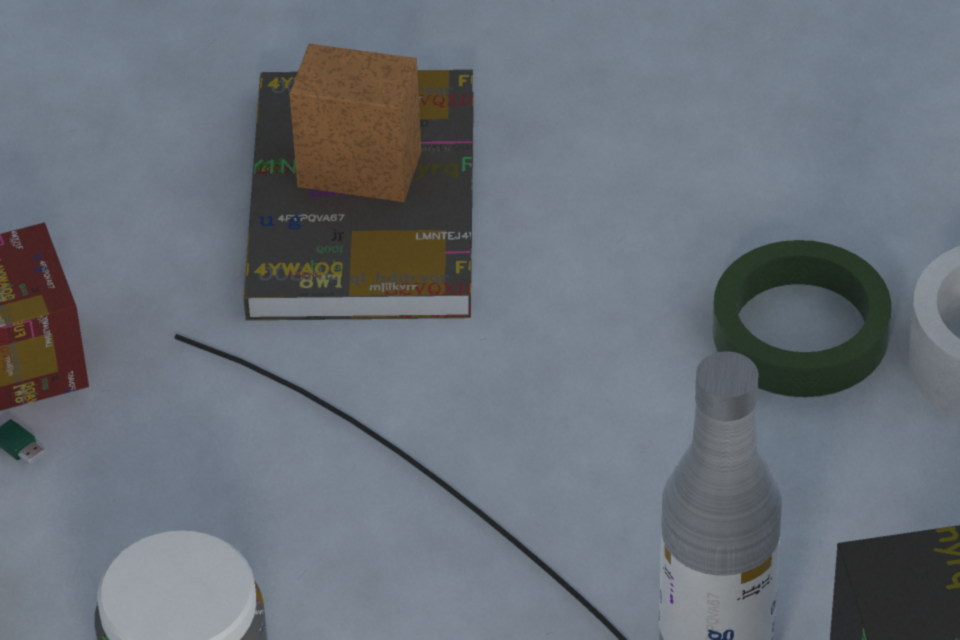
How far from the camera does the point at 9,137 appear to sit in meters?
2.15

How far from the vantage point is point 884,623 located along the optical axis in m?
1.62

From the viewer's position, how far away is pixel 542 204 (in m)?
2.10

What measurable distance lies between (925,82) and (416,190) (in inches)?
12.99

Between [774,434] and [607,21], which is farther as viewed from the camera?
[607,21]

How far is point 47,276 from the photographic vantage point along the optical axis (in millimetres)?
1977

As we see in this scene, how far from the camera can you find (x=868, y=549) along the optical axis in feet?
5.43

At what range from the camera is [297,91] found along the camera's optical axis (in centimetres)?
203.4

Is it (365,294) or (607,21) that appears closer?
(365,294)

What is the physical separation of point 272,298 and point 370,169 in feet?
0.33

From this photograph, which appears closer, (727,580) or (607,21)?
(727,580)

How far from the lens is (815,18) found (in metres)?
2.21

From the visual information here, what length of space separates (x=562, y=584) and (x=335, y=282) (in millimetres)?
248

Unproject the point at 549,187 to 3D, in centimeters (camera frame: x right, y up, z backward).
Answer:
(4.2, 7.9, -211.3)

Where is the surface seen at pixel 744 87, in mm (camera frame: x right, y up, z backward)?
(163, 143, -2169)

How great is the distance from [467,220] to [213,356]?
17.1cm

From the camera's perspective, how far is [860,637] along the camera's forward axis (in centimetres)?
163.4
